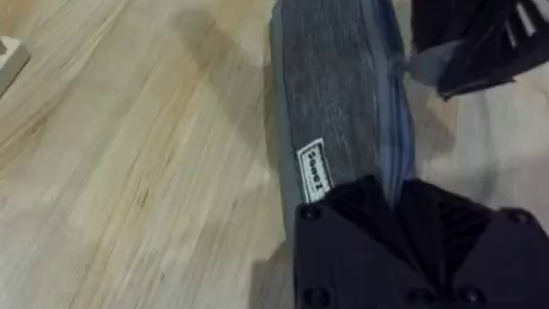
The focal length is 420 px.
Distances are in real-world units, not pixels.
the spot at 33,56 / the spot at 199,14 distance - 5in
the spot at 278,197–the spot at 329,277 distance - 6in
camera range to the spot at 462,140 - 12in
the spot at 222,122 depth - 12in
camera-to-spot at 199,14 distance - 13in
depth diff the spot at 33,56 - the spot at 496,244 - 7in
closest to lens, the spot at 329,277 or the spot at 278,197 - The spot at 329,277
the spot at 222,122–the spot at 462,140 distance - 7in
